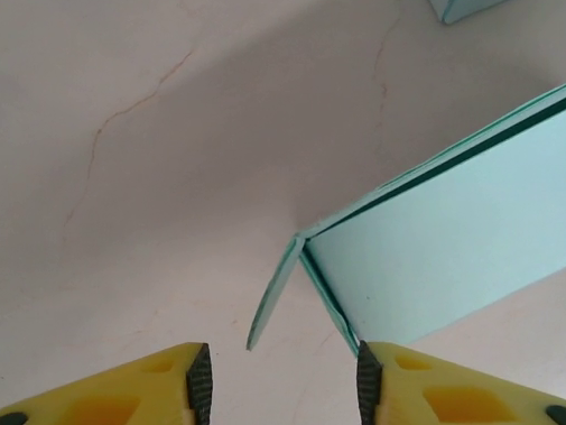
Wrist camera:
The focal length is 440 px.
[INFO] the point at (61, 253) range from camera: 23.9 cm
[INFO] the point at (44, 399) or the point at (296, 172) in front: the point at (44, 399)
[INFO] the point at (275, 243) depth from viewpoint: 22.9 cm
